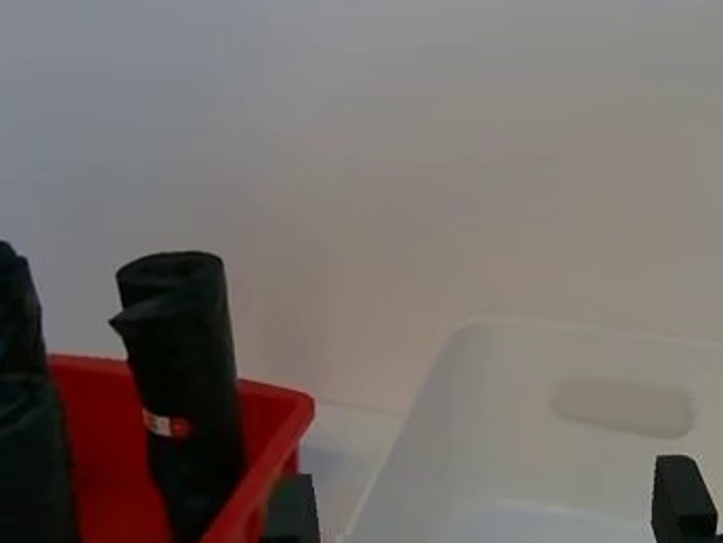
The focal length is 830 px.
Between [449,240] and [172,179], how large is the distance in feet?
0.60

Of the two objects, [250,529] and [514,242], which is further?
[514,242]

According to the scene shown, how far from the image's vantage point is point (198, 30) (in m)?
0.50

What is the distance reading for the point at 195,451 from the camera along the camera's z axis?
40.9 centimetres

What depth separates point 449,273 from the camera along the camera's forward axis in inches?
20.04

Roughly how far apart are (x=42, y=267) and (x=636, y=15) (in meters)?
0.43

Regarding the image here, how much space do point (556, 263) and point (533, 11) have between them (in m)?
0.15

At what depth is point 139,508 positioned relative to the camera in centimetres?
48.5

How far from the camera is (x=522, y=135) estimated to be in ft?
1.50

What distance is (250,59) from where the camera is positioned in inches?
19.57

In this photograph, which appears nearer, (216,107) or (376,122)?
(376,122)

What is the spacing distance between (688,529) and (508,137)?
0.34 metres

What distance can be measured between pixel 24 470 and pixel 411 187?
0.28 m

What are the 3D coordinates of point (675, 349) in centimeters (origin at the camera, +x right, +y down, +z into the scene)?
(16.4, 4.1, 41.6)

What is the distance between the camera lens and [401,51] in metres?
0.46

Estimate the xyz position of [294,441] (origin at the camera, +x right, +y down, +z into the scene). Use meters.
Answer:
(-0.033, 0.086, 0.433)

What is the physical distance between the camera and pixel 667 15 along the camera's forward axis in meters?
0.41

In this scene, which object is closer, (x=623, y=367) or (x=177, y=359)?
(x=177, y=359)

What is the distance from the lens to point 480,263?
49.9 centimetres

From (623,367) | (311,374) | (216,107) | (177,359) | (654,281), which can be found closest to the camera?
(177,359)

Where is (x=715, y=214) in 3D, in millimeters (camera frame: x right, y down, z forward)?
(197, -31, 439)

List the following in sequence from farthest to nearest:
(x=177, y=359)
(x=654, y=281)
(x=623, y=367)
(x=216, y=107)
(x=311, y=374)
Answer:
(x=311, y=374) → (x=216, y=107) → (x=654, y=281) → (x=623, y=367) → (x=177, y=359)

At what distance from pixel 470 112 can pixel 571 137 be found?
0.06 meters
